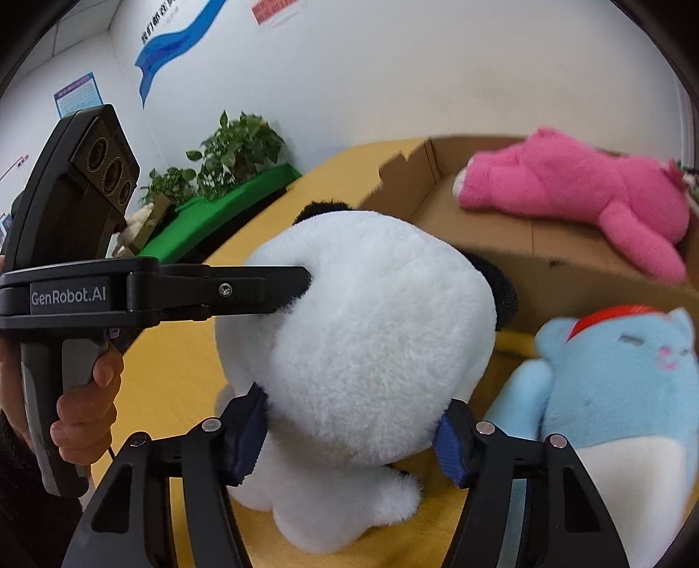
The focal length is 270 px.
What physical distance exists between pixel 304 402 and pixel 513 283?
0.159 metres

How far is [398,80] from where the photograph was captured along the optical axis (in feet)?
2.111

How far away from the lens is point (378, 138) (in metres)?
0.856

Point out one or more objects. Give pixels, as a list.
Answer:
- blue cat plush (612,372)

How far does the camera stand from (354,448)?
0.093 metres

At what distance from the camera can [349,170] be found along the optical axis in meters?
0.638

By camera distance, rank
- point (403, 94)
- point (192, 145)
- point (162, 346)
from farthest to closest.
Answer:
point (192, 145) → point (403, 94) → point (162, 346)

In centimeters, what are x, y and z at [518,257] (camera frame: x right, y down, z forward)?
(11.3, -2.8, 14.7)

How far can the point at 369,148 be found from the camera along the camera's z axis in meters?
0.802

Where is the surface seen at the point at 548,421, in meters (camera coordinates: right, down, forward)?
(0.098, 0.058, 0.092)

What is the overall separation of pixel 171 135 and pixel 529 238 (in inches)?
86.89

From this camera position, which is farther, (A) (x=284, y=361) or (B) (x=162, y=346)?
(B) (x=162, y=346)

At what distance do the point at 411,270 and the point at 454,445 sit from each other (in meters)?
0.065

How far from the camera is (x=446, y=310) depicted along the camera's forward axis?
0.314 feet

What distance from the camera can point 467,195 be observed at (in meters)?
0.308

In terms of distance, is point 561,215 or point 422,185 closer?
point 561,215

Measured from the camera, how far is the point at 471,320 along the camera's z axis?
97 millimetres
